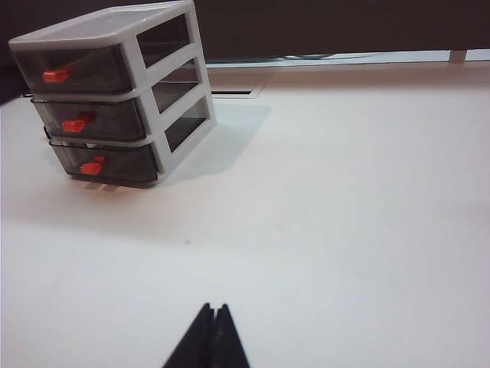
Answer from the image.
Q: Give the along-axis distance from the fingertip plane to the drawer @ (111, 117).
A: 24.6 cm
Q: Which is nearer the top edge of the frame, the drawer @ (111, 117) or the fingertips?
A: the drawer @ (111, 117)
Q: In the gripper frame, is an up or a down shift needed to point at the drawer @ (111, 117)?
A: down
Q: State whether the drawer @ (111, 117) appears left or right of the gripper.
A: left
